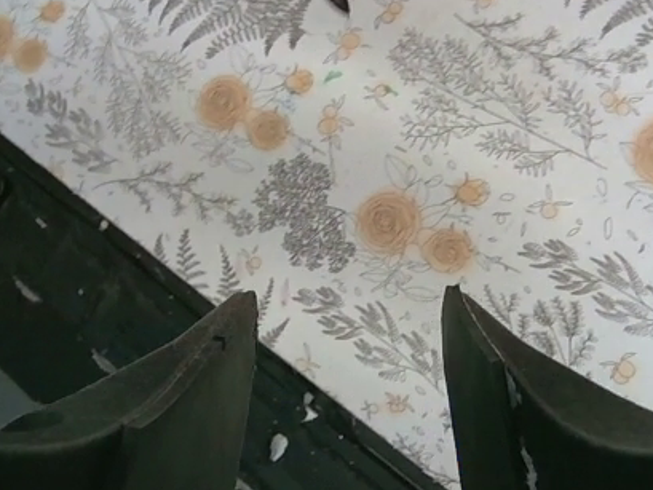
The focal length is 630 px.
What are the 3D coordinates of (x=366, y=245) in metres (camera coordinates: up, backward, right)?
(0.000, -0.395, 0.026)

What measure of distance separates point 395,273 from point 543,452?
318 millimetres

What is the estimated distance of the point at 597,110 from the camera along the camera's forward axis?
366 mm

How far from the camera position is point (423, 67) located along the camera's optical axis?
401mm

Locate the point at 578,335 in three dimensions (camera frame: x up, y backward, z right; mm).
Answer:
(-52, -353, 144)

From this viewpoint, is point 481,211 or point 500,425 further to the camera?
point 481,211

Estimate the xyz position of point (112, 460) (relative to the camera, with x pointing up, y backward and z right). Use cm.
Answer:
(-2.2, -6.4, -2.1)

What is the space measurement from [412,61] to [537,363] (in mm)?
337

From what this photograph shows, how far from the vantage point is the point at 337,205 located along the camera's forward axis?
1.327 feet

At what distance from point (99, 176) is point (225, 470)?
382 mm

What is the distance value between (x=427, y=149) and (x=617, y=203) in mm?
118

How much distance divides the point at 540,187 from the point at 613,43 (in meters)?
0.100

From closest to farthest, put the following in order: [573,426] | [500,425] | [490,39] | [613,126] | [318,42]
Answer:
[573,426] → [500,425] → [613,126] → [490,39] → [318,42]

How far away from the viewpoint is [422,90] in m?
0.399

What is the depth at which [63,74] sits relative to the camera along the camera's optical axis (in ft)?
1.579

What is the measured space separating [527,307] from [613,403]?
292 mm

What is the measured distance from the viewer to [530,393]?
84 mm

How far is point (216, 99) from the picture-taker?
0.441 m

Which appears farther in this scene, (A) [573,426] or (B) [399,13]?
(B) [399,13]

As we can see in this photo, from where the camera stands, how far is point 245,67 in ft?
1.436

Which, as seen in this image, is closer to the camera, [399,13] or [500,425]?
[500,425]

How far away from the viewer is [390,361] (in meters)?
0.381

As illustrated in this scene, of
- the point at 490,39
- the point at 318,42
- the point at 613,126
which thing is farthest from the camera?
the point at 318,42
